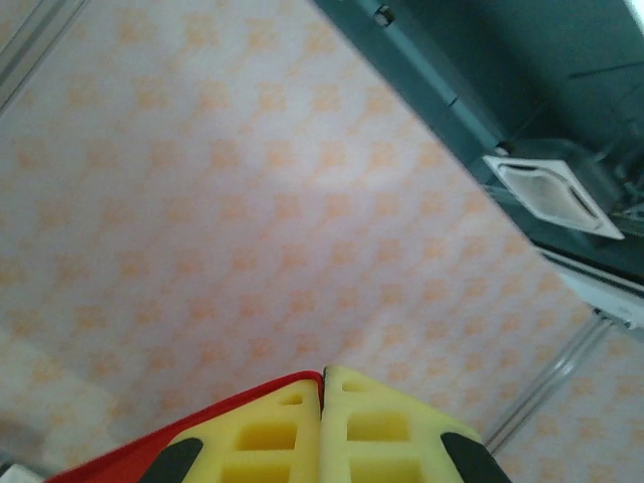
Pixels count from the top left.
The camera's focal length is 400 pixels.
- nearer the camera? the point at 595,122 or the point at 230,191
= point at 230,191
- nearer the camera? the point at 271,125 or the point at 590,106
= point at 271,125
- nearer the camera? the point at 299,53 or the point at 416,386
= point at 299,53
- What is the distance between the camera and the point at 81,347 in meters? A rough figure will do. Just the number.
= 0.69
